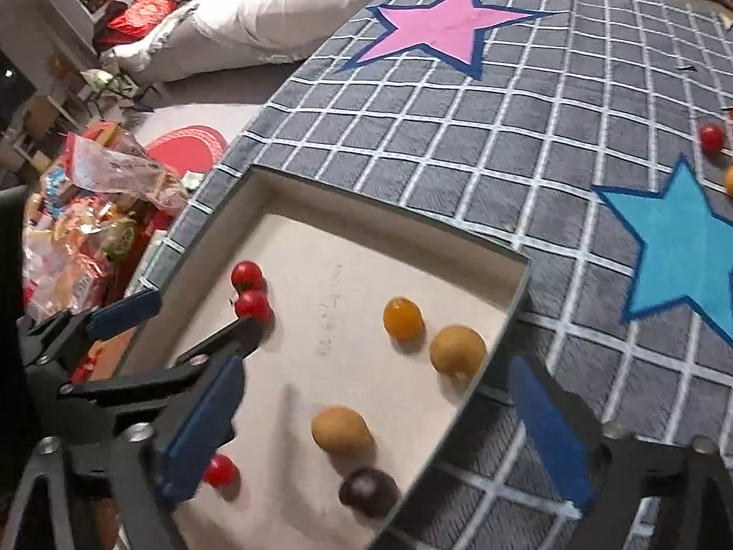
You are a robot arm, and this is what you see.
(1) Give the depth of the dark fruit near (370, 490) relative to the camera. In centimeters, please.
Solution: approximately 13.6 cm
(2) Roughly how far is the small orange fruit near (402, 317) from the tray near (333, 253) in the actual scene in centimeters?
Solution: approximately 7.1 cm
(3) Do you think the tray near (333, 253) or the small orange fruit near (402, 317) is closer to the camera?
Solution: the small orange fruit
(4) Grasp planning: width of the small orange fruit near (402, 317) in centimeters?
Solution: approximately 1.9 cm
